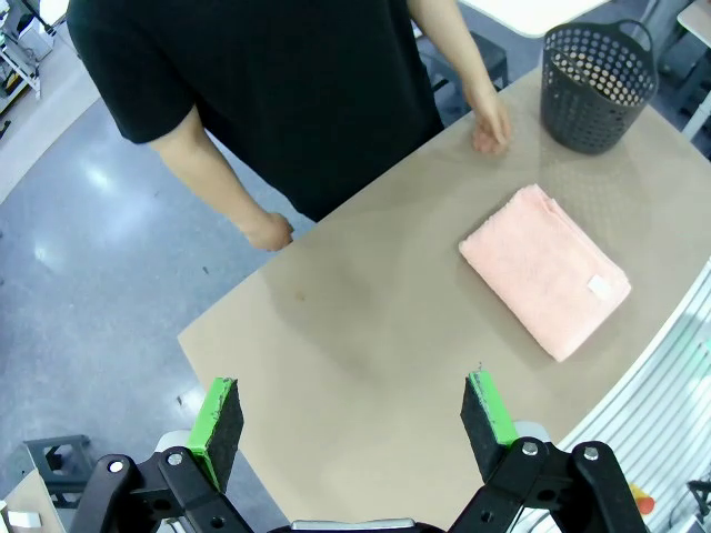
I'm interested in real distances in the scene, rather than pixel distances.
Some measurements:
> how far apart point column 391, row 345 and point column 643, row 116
Estimated: 82.0 centimeters.
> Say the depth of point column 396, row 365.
67.1 centimeters.
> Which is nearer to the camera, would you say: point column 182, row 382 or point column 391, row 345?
Point column 391, row 345 sits closer.
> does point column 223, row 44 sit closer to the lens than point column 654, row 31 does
yep
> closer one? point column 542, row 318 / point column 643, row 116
Point column 542, row 318.
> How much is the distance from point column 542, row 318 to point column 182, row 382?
approx 156.5 centimeters
